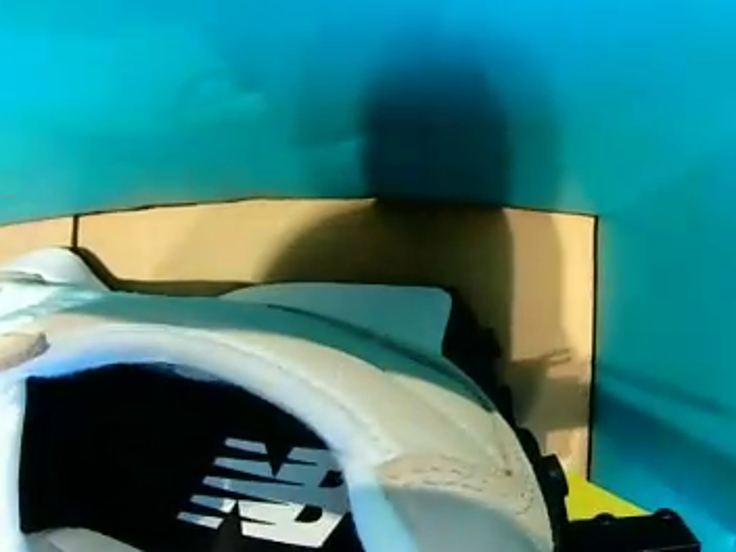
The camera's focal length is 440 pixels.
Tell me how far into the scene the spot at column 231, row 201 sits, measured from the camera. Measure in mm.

151

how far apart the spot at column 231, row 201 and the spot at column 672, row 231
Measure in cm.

14.1

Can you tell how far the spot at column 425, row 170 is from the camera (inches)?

4.7

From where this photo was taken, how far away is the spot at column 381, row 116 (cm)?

9.0

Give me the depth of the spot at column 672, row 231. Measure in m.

0.094

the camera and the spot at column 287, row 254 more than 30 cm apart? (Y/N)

N.

